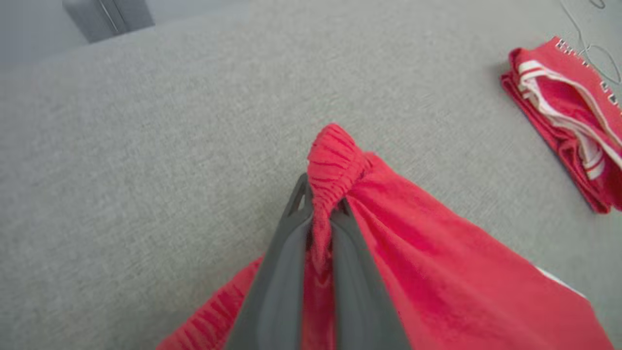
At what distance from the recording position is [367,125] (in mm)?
175

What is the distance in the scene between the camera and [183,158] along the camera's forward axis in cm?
13.7

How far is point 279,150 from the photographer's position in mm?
151

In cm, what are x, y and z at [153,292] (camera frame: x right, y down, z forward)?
(-7.5, 6.0, 11.0)

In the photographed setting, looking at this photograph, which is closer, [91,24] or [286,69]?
[286,69]

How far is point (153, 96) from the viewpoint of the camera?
5.94 inches

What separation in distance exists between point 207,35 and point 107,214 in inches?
5.80

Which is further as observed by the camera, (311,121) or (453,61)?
(453,61)

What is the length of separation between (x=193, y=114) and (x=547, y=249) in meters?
0.280

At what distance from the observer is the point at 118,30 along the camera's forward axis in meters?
0.384

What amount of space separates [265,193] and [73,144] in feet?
0.369

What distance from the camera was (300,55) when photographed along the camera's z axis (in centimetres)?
19.1

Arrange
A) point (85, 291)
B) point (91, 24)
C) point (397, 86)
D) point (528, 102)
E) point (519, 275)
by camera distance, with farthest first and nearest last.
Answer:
point (91, 24) > point (528, 102) > point (397, 86) > point (519, 275) > point (85, 291)

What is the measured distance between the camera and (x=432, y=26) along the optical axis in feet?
0.815

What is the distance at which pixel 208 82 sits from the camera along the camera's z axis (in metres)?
0.163

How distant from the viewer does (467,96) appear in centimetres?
21.4

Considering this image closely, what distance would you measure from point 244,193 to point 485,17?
0.368m

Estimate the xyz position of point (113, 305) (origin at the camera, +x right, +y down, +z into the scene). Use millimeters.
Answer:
(-91, 64, 104)

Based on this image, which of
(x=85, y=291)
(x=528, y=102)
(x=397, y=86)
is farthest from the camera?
(x=528, y=102)

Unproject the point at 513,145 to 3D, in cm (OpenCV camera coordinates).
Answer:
(18.2, -2.0, 20.6)

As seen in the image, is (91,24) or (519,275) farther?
(91,24)
